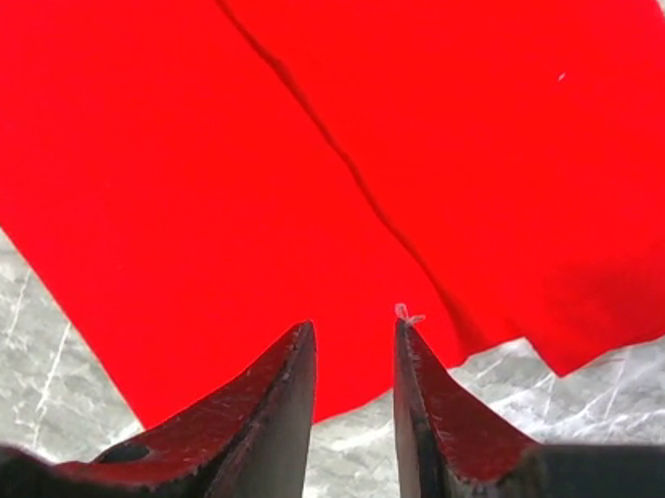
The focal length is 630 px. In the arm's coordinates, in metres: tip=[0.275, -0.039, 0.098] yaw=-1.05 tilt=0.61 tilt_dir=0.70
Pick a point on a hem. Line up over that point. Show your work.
Hem: at (249, 89)
Going straight down, the gripper lands at: (390, 248)
Offset right in the image ≈ -0.050 m
Offset up in the image ≈ 0.056 m
Image right, in the arm's axes = (cos(yaw), sin(yaw)) = (cos(-1.05), sin(-1.05)) = (0.498, -0.867)
Image up, in the arm's axes = (-sin(yaw), cos(yaw)) = (0.867, 0.498)
Move = offset right × image right + offset up × image up = -0.050 × (0.498, -0.867) + 0.056 × (0.867, 0.498) = (0.024, 0.071) m
Goal = tip + move = (0.275, -0.039) + (0.024, 0.071) = (0.299, 0.032) m
Length of the move = √(0.024² + 0.071²) = 0.075 m
Lined up before the move (within 0.02 m)? 0.075 ≥ 0.02, so no
